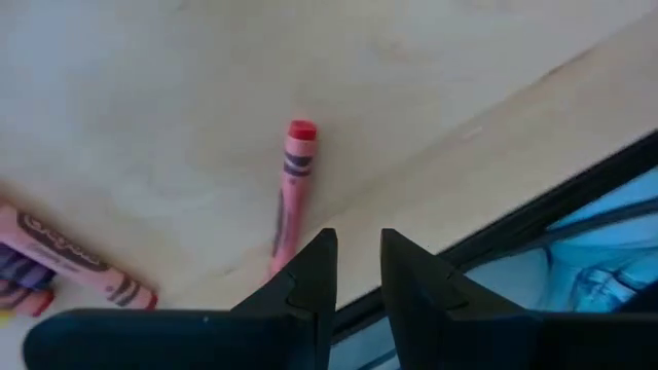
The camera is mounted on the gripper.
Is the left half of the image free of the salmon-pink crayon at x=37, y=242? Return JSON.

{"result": "no"}

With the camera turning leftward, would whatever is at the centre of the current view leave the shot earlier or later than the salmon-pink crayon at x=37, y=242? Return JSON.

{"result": "earlier"}

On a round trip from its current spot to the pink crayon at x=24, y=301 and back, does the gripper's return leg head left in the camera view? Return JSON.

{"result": "no"}

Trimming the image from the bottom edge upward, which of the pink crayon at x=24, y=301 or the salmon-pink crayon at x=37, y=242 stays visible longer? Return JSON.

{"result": "the salmon-pink crayon"}

